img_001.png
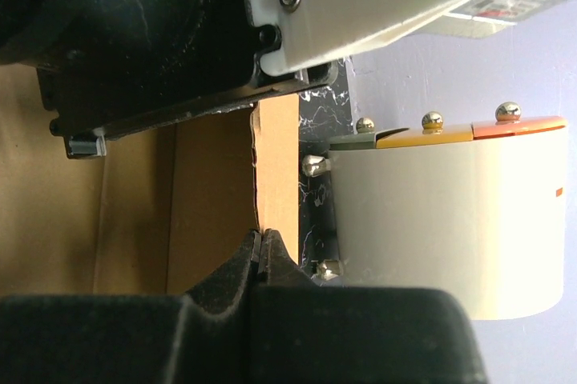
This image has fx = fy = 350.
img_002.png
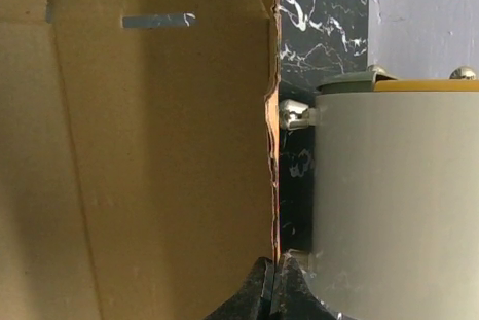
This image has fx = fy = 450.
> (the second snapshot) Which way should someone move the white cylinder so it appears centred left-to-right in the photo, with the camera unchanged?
left
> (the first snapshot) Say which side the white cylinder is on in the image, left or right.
right
